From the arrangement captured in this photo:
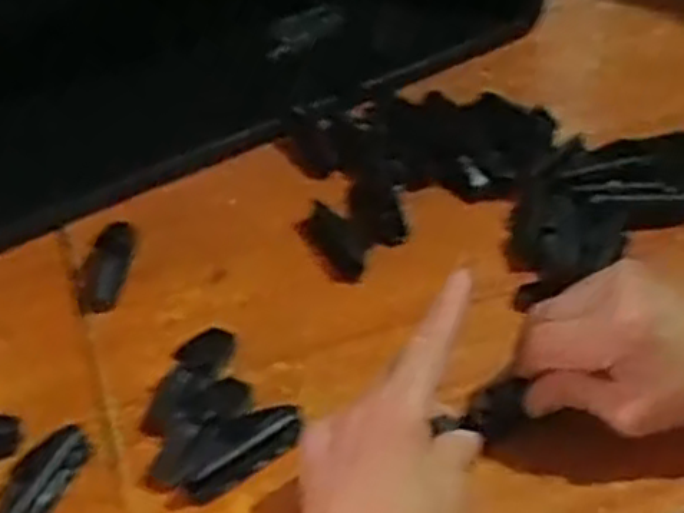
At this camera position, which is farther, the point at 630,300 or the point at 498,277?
the point at 498,277

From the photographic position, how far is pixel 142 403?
0.549 m

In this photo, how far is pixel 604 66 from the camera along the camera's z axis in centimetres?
84.8

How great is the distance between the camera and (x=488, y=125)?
76.3cm

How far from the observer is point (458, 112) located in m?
0.758

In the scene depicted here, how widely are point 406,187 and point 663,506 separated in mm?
289

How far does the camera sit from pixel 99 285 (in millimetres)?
618

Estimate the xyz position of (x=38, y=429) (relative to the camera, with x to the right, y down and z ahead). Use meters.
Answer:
(-0.170, 0.097, 0.547)

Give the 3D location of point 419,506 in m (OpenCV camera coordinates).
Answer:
(0.035, 0.114, 0.444)

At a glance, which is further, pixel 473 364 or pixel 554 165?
pixel 554 165

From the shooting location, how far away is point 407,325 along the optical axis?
0.584 metres

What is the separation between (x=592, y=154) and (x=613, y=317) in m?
0.276

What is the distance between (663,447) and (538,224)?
0.187 metres

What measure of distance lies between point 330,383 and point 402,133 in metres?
0.235

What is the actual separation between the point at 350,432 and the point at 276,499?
7.4cm

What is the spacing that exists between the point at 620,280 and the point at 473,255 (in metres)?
0.152

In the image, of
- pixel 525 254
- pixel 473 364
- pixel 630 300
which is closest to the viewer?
pixel 630 300

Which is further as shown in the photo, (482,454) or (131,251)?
(131,251)

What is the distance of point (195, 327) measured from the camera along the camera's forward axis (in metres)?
0.598

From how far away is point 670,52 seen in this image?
2.799 feet

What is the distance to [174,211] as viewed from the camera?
0.693 metres

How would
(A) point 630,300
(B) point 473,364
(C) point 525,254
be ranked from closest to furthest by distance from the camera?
(A) point 630,300 < (B) point 473,364 < (C) point 525,254

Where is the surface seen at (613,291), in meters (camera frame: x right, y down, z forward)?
(0.139, 0.018, 0.498)
